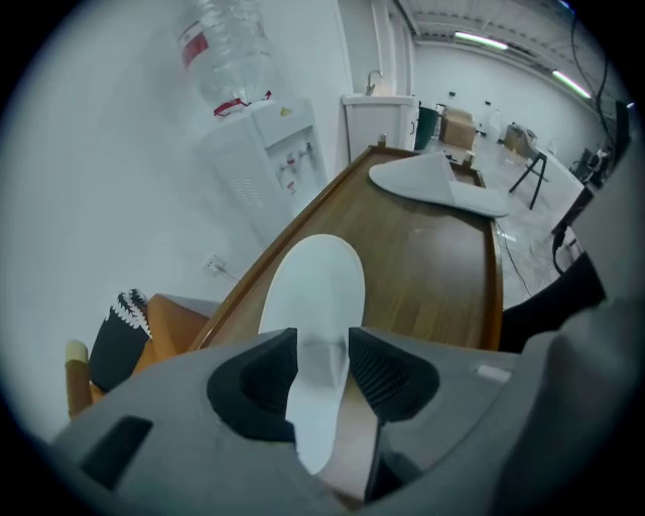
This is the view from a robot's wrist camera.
range to the spot at x=239, y=244 (inches): 28.0
far object the spot at x=229, y=212 vs the spot at x=289, y=230: spot at x=229, y=212
the spot at x=426, y=278 camera range (inches): 6.4
camera depth of the spot at x=387, y=166 (inches): 10.2
